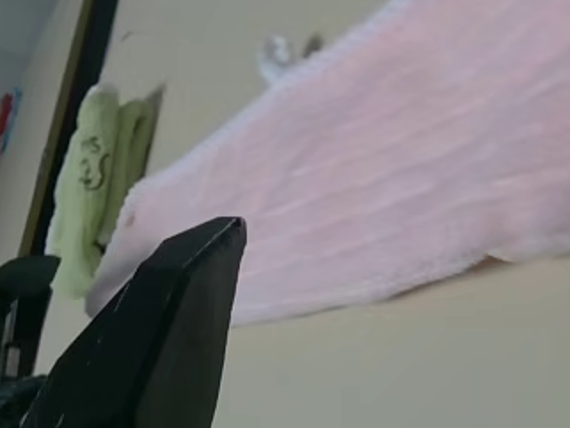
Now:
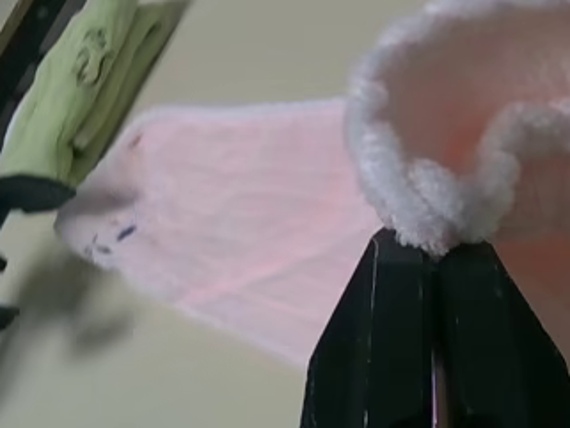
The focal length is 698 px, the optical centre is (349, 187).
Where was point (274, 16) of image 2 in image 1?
[220, 70]
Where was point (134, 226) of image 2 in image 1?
hidden
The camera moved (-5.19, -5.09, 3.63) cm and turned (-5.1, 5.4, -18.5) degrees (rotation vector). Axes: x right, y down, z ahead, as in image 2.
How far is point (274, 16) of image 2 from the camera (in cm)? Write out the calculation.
Match in image 1: (220, 70)
Lens distortion: small
Corrected for the turn = (220, 70) rotated by (5.1, -5.4, 18.5) degrees = (204, -44)
Disparity in x = 204 - 274 = -70 px
Pixels from centre = 204 - 349 = -145 px
Depth = (focal length * move right - pixels from centre * move ahead) / disparity = (698 * (-5.19) - (-145) * 3.63) / (-70) = (-3622.62 - (-526.35)) / (-70) = -3096.27 / (-70) = 44.2 cm
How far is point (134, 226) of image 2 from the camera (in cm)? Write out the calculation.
Match in image 1: hidden, so can't triangulate
Depth by eye ~ 41.6 cm
